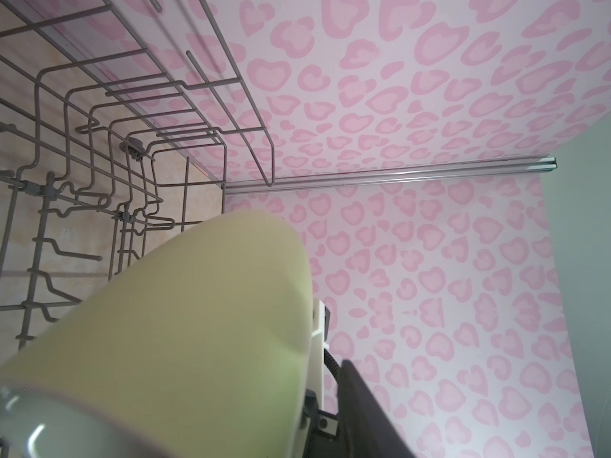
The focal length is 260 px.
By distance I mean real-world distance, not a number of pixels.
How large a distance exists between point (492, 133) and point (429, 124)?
179 millimetres

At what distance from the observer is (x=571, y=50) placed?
17.21 inches

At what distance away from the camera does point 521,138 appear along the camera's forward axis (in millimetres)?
674

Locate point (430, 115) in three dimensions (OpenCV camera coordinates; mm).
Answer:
(264, -226, 565)

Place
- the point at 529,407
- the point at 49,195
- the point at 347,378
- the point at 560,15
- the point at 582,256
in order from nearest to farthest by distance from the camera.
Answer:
the point at 347,378
the point at 49,195
the point at 560,15
the point at 529,407
the point at 582,256

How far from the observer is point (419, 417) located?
0.704 metres

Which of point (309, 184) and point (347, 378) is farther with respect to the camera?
point (309, 184)

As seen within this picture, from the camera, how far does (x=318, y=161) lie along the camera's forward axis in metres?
0.728

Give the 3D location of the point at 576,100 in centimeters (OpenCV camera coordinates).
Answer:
(54.3, -24.2, 55.2)

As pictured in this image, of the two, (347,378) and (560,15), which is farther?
(560,15)

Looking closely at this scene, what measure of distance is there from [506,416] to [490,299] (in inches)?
10.78

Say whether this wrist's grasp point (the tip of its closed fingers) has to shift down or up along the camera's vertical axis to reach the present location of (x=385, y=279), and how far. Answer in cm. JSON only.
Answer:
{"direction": "down", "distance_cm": 8.7}

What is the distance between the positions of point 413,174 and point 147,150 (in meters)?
0.693

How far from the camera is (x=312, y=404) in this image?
17.2cm

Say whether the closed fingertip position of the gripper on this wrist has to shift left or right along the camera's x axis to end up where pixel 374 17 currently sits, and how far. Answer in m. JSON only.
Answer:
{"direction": "right", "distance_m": 0.099}

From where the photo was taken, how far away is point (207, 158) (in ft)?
2.185

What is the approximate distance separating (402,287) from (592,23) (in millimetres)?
583

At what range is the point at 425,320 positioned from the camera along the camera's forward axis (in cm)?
74.2

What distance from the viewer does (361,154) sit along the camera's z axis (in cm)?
69.9

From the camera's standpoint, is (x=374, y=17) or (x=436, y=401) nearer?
(x=374, y=17)

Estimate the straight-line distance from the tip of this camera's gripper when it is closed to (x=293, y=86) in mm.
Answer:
462

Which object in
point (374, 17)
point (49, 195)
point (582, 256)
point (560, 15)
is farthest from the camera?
point (582, 256)

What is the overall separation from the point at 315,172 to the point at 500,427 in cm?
79.9

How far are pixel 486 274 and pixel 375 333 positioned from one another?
1.126 ft

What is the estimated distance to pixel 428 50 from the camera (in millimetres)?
410

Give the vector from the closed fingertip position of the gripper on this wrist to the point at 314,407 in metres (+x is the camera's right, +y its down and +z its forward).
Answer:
(0.012, 0.061, 0.078)

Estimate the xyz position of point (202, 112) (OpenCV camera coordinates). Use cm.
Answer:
(-20.7, -21.8, 49.7)
